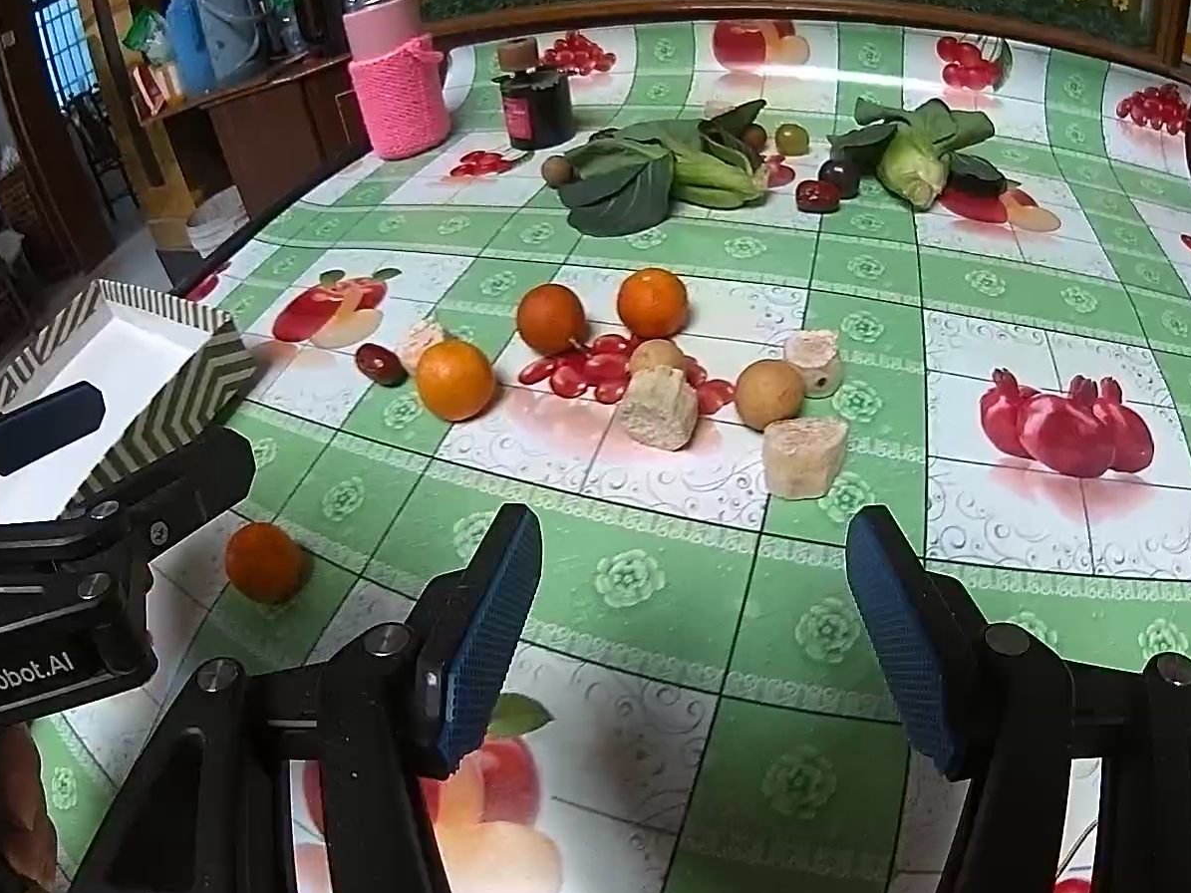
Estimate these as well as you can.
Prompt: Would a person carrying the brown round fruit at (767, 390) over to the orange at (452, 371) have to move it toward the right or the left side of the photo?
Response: left

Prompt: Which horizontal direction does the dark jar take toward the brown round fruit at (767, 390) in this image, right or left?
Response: right

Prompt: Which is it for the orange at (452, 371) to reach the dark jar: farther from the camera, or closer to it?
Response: farther

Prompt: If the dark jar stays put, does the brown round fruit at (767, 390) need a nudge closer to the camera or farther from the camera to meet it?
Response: farther

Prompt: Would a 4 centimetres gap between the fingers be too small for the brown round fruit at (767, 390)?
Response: nope

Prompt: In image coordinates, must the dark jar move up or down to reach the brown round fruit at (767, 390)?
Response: down

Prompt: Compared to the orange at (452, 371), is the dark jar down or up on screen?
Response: up

